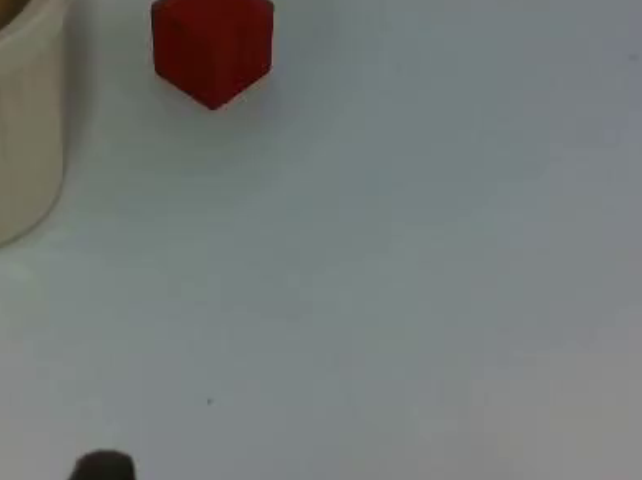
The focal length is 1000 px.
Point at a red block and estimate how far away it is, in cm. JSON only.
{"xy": [211, 25], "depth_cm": 53.6}
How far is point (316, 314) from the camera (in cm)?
46.9
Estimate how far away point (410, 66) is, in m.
0.59
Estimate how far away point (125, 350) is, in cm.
45.8
